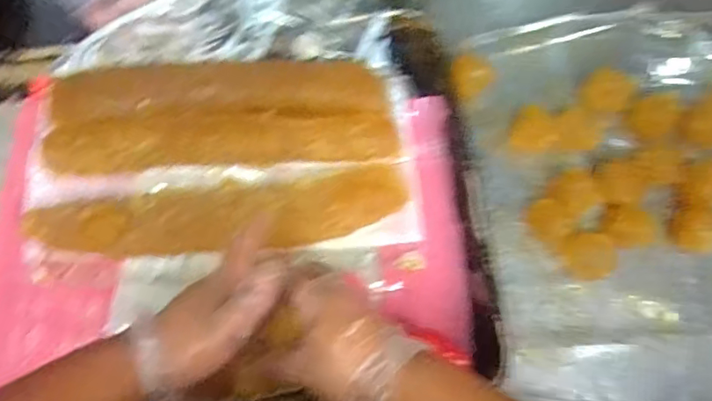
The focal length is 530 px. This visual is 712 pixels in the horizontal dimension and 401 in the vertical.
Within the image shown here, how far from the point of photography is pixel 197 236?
0.52m

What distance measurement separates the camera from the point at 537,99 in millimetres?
587

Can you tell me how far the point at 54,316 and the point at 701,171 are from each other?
677 mm

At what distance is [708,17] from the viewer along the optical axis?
1.977 ft

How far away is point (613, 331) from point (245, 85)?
446mm

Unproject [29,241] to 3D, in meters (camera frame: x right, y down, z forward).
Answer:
(-0.333, 0.042, 0.537)

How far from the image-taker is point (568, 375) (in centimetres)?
49.6

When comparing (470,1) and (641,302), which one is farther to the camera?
(470,1)

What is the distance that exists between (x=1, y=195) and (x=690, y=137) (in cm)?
72.4

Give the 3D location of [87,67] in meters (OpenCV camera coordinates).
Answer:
(-0.269, -0.133, 0.528)

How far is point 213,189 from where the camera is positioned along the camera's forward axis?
1.702 feet

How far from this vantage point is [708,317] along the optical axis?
0.52 meters

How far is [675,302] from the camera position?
531 mm

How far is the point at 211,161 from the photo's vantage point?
538 millimetres

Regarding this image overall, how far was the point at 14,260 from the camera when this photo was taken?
53.5 centimetres

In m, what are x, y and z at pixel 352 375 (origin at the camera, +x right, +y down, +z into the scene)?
(-0.002, 0.123, 0.370)

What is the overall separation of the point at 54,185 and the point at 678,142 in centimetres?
66.6

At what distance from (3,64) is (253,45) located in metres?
0.28

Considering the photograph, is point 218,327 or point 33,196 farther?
point 33,196

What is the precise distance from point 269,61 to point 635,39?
1.386 feet

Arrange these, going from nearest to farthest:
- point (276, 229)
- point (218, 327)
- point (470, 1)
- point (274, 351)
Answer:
point (218, 327) → point (274, 351) → point (276, 229) → point (470, 1)

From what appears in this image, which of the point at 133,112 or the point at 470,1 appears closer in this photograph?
the point at 133,112

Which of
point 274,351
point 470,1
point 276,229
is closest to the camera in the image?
point 274,351
